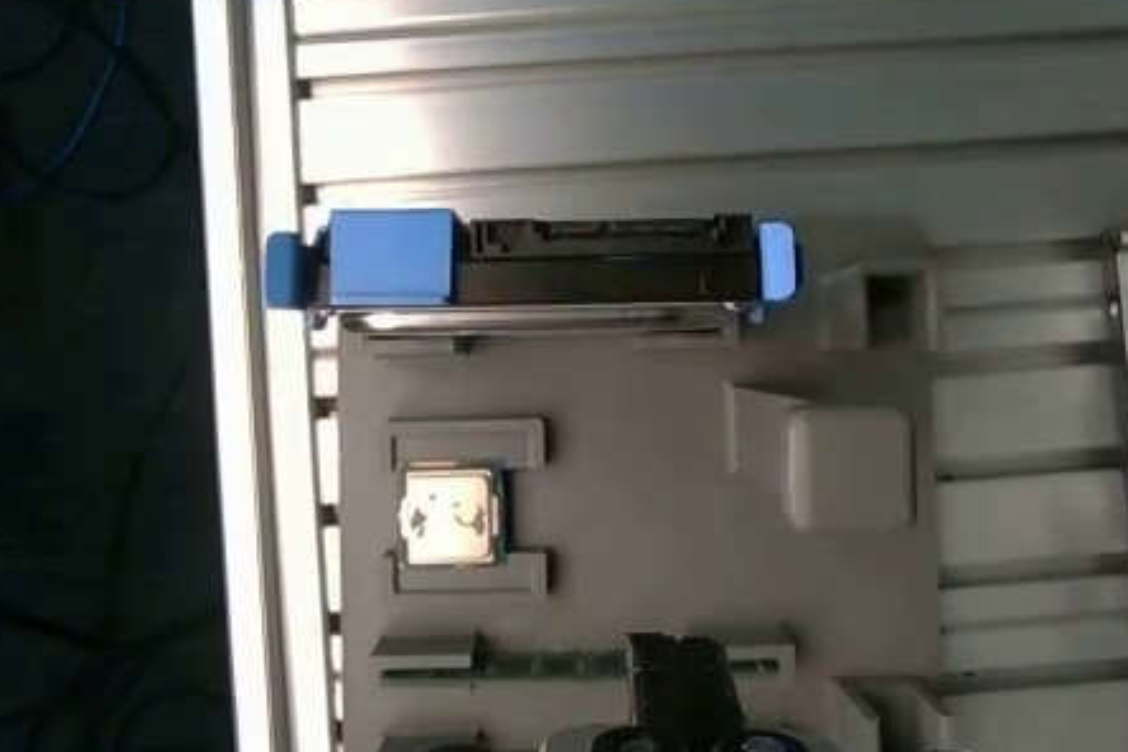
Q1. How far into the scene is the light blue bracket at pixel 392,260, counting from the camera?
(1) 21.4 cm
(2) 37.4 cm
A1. 1

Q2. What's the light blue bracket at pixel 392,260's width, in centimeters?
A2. 2.8 cm.

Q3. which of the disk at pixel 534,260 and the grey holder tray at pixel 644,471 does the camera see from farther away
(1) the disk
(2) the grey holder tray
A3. 2

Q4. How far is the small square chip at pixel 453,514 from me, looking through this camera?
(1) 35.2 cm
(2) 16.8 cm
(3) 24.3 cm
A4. 1

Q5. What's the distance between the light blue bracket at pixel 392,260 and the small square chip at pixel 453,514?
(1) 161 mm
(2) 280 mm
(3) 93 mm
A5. 1

